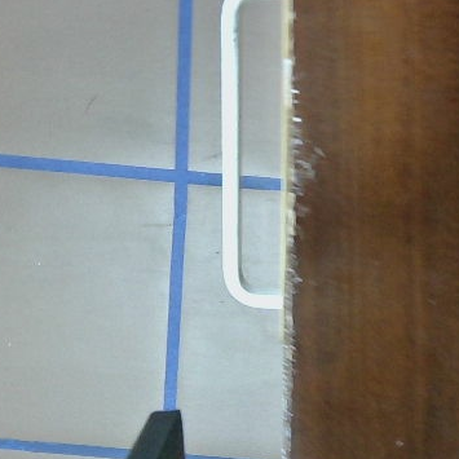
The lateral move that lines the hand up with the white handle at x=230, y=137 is 7.9 cm to the left.
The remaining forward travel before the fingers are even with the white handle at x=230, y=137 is 30.8 cm.
